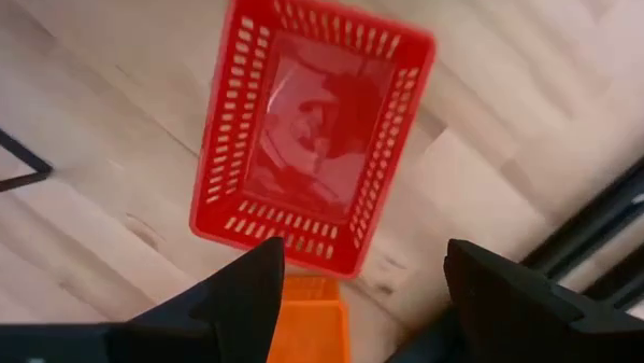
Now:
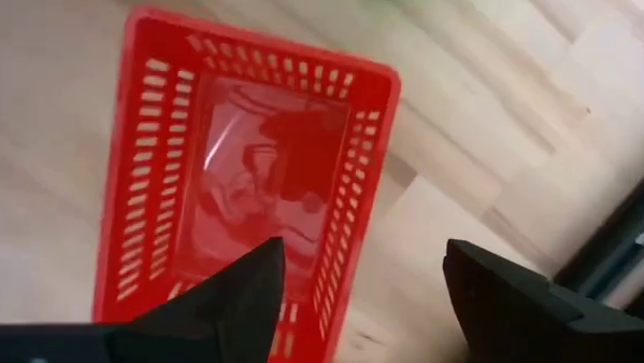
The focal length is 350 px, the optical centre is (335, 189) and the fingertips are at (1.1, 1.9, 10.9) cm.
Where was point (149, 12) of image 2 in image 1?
out of view
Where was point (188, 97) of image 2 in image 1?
[264, 50]
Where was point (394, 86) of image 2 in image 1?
[430, 49]
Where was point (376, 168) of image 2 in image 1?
[409, 120]
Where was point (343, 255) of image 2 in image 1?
[375, 194]
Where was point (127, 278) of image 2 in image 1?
[213, 189]
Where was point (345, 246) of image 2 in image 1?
[377, 187]
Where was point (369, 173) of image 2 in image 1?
[402, 123]
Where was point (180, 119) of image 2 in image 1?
[257, 67]
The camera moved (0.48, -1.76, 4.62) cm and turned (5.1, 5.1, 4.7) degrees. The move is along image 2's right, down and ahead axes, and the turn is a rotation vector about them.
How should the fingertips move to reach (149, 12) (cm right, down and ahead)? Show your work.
Match in image 1: out of view, so can't triangulate
Depth ≈ 13.4 cm
Right of the camera = (x - centre x) × depth / focal length = (149 - 335) × 13.4 / 350 = -7.1 cm
Down from the camera = (y - centre y) × depth / focal length = (12 - 189) × 13.4 / 350 = -6.8 cm
Offset = (right, down, depth) - fingertips = (-7.1, -6.8, 13.4) - (1.1, 1.9, 10.9) = (-8.2, -8.7, 2.5) cm
Between the fingers? no
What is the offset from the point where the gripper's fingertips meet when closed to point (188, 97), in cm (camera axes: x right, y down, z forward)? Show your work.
Match in image 1: (264, 50)
Lens distortion: small
With the camera's turn undone = (264, 50) rotated by (-5.1, -5.1, -4.7) degrees = (224, 90)
Parallax in x = 224 - 188 = 36 px
Pixels from centre = 224 - 335 = -111 px
Depth = (focal length × move right - pixels from centre × move ahead) / parallax = (350 × 0.48 - (-111) × 4.62) / 36 = (168 - (-512.82)) / 36 = 680.82 / 36 = 18.9 cm
Right of the camera = (x - centre x) × depth / focal length = (188 - 335) × 18.9 / 350 = -7.9 cm
Down from the camera = (y - centre y) × depth / focal length = (97 - 189) × 18.9 / 350 = -5.0 cm
Offset = (right, down, depth) - fingertips = (-7.9, -5.0, 18.9) - (1.1, 1.9, 10.9) = (-9.0, -6.9, 8.0) cm
Between the fingers? no
